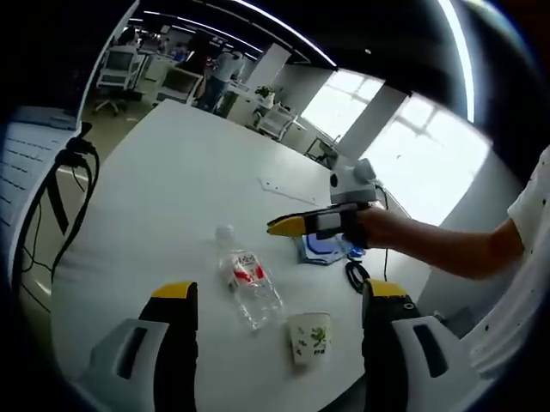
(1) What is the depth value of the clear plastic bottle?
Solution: 22.4 cm.
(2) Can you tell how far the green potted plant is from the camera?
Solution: 307.7 cm.
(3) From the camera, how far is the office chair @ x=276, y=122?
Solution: 293.8 cm.
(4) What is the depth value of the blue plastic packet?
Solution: 44.5 cm.
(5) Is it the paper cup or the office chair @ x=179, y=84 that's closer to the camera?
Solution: The paper cup.
